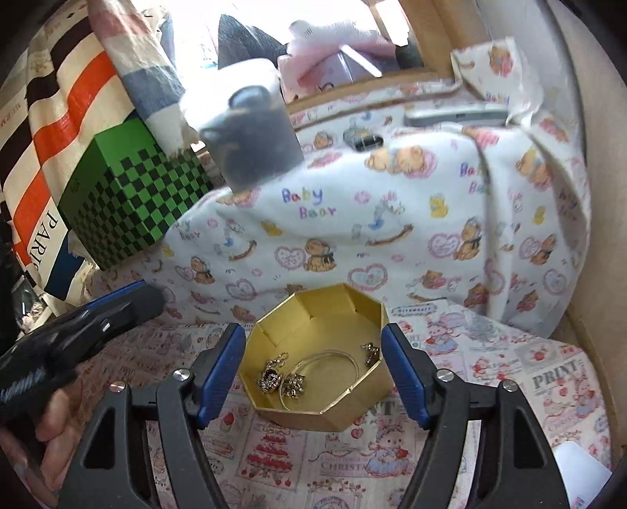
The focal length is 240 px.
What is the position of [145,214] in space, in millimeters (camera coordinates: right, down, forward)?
(-165, -48, 189)

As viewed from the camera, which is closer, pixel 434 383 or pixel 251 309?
pixel 434 383

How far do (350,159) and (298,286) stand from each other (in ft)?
0.422

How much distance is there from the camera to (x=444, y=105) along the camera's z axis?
0.546 ft

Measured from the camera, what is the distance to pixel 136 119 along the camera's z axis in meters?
0.170

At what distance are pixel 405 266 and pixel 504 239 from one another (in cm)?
8.9

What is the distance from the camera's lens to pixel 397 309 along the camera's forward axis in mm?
221

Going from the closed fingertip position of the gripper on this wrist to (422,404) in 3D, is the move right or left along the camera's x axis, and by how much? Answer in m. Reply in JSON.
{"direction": "right", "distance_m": 0.034}

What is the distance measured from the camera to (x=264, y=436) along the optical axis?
154 millimetres

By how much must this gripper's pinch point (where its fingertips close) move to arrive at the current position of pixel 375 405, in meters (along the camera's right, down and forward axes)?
(0.043, 0.064, 0.017)

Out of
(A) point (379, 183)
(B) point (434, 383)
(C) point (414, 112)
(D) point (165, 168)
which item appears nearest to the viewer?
(B) point (434, 383)

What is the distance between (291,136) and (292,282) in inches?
5.35

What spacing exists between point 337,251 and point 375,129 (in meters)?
0.115

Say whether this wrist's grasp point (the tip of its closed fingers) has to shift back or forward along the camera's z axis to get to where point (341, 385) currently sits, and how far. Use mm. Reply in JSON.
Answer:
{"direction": "forward", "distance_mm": 41}

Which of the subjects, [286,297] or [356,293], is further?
[286,297]

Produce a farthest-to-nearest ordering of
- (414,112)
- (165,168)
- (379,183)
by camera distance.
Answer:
1. (165,168)
2. (414,112)
3. (379,183)

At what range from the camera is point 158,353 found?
0.283 meters

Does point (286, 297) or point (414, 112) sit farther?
point (286, 297)

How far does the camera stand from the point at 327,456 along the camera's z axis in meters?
0.127

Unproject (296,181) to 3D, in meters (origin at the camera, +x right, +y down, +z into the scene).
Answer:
(-0.013, -0.060, 0.167)

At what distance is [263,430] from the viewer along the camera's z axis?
0.523ft

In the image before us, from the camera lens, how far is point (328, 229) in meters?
0.183

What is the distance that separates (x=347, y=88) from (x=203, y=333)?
370mm

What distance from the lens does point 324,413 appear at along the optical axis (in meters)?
0.120

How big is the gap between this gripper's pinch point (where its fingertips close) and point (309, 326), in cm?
11.2

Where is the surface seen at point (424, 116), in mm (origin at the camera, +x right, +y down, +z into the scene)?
(90, -120, 154)

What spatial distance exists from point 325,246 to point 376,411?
0.446ft
